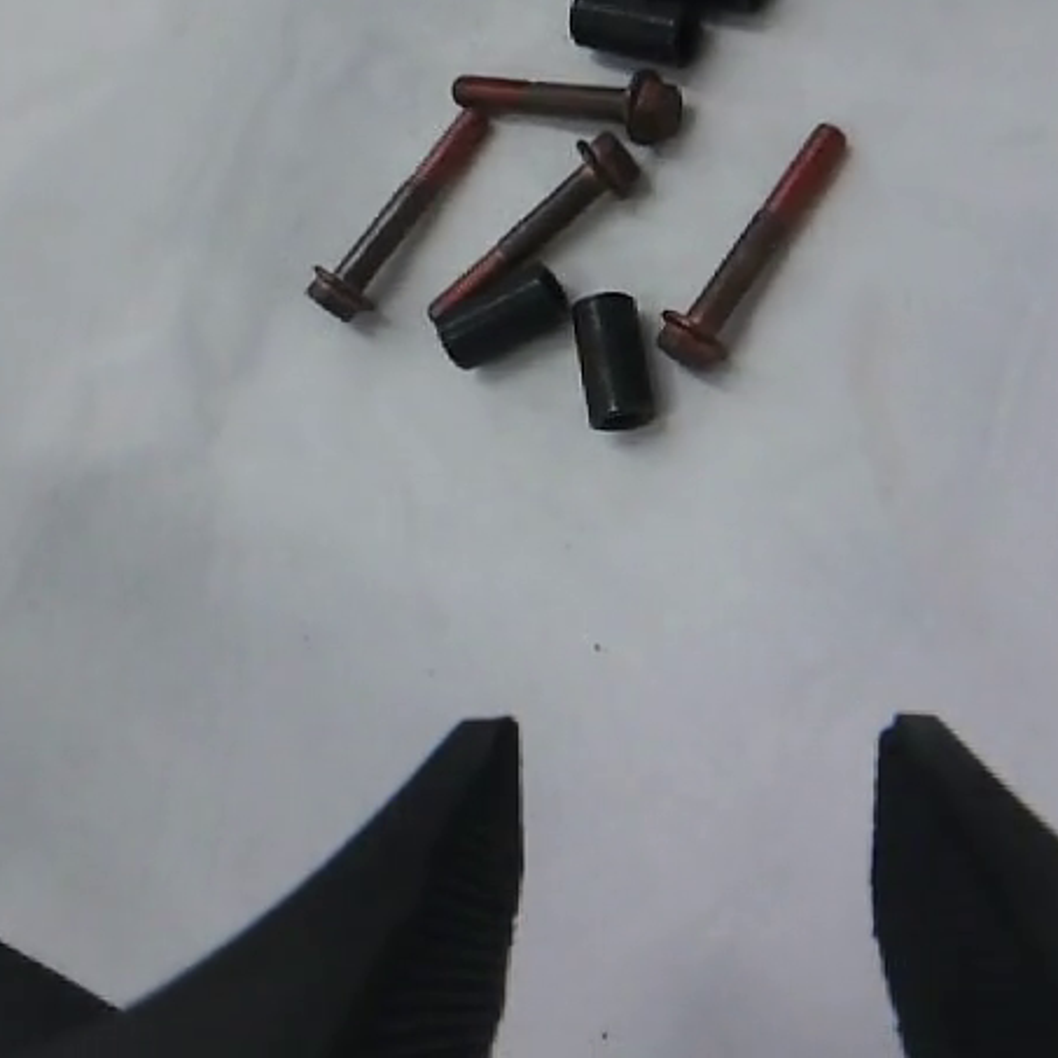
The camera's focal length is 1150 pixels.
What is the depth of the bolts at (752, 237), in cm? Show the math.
True span ≈ 7.2 cm
Edges: (678, 359), (822, 125)
Apparent span = √((822 - 678)² + (359 - 125)²) = 275 px
Distance = focal length · true span / apparent span = 1150 · 7.2 / 275 = 30.1 cm
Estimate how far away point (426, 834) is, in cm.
9.2
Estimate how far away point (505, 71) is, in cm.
34.4
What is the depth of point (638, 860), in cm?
28.5
